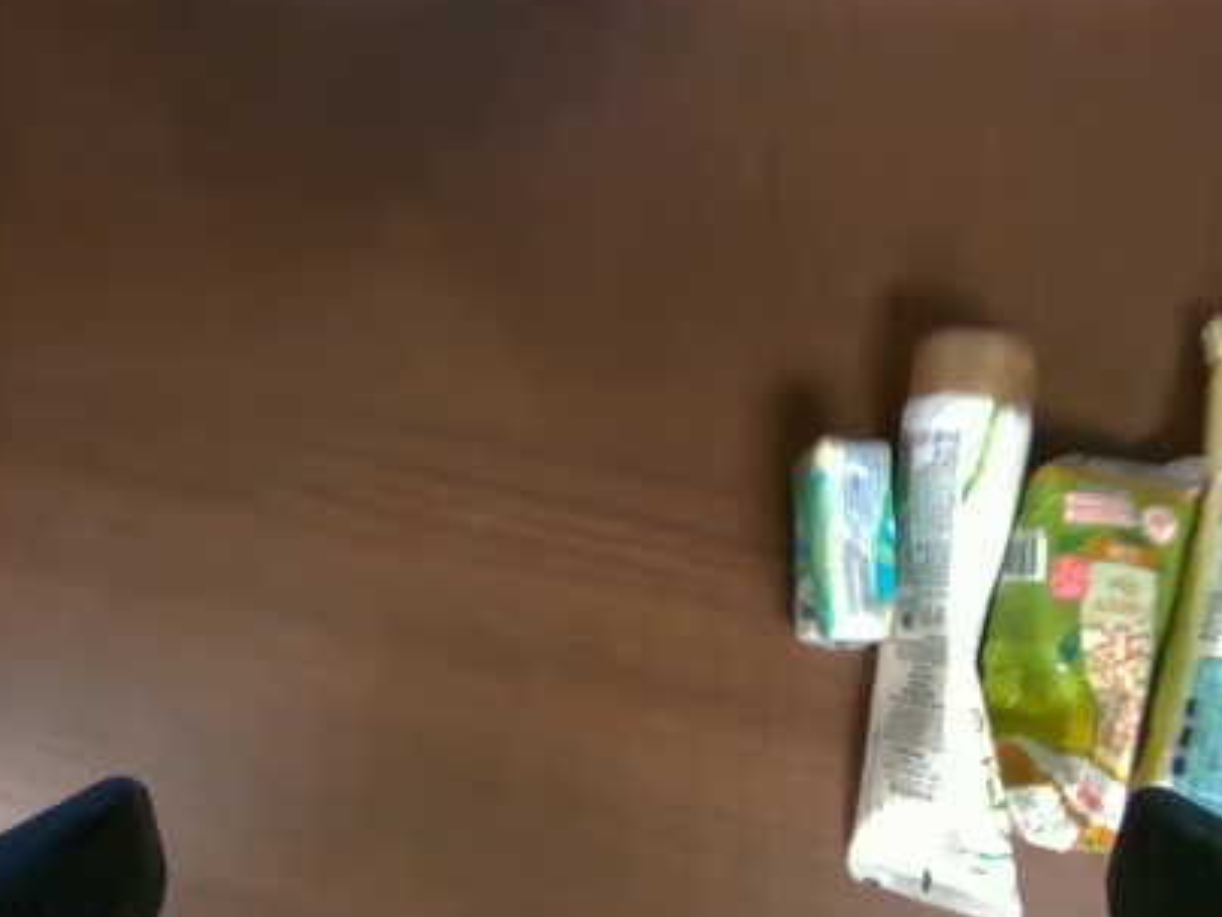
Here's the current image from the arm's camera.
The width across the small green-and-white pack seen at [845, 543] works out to 37 mm.
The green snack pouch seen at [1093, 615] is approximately 58 mm in width.
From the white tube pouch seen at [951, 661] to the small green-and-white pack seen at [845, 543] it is 56 mm.
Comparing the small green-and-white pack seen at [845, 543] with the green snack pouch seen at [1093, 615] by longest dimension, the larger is the green snack pouch.
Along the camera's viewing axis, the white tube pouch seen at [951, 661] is 353 mm out.
